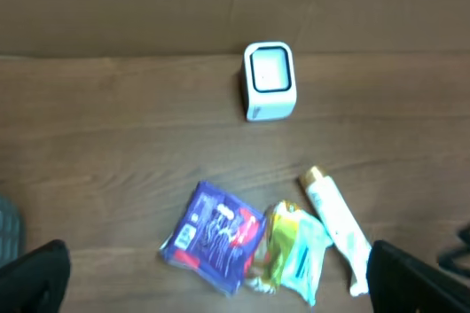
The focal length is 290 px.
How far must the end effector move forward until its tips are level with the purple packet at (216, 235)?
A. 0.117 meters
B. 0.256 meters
B
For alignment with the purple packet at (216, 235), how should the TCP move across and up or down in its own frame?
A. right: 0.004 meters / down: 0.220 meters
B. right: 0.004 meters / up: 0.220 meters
A
